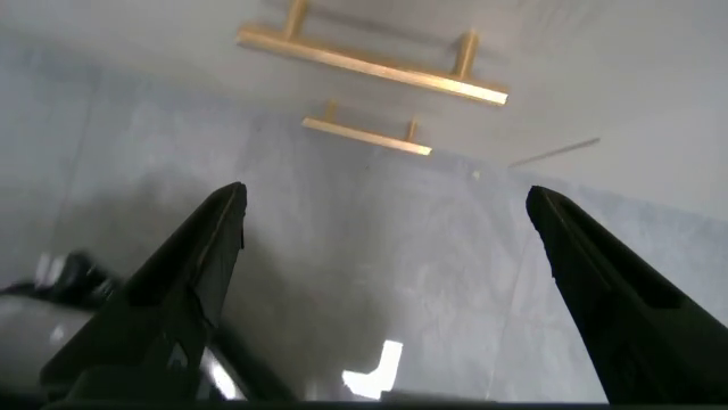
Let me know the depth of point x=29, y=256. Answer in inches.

24.4 in

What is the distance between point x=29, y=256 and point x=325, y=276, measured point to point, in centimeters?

49.7 cm

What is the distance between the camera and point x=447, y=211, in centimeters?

63.9 cm

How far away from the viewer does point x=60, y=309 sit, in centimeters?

61.6 cm

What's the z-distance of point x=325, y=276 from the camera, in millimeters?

627 mm

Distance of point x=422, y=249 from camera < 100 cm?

yes

